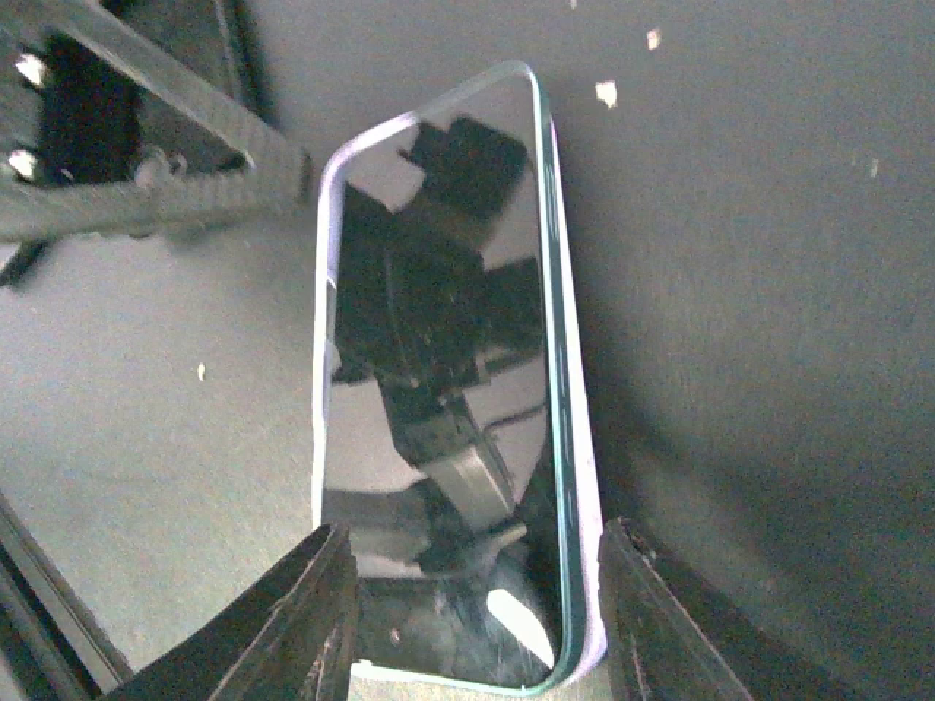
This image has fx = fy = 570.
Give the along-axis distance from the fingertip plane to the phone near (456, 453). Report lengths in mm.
32 mm.

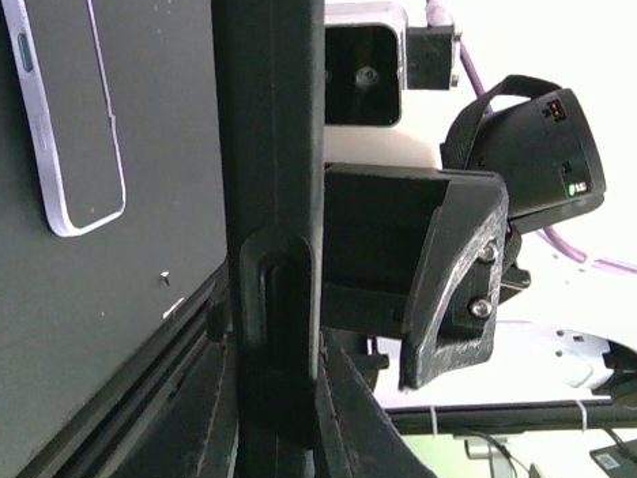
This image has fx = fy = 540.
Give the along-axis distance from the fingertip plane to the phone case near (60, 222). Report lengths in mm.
170 mm.

